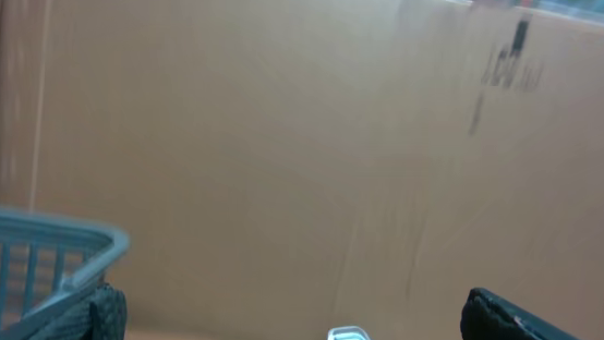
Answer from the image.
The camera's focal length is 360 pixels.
the surface at x=587, y=286 vs the surface at x=127, y=3 farther:
the surface at x=587, y=286
camera-to-surface at x=385, y=107 distance:
684 millimeters
depth reading for the surface at x=551, y=92:
693 millimeters
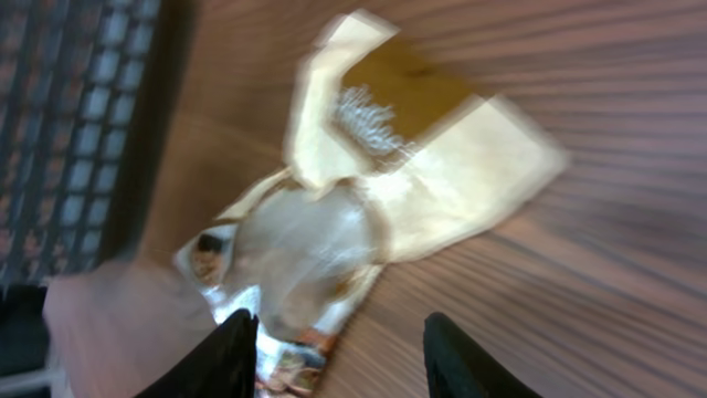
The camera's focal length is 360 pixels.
the surface at x=197, y=65 vs the surface at x=502, y=213 farther:
the surface at x=197, y=65
camera-to-surface at x=359, y=362 distance:
206 millimeters
depth reading for the surface at x=204, y=20:
386 millimeters
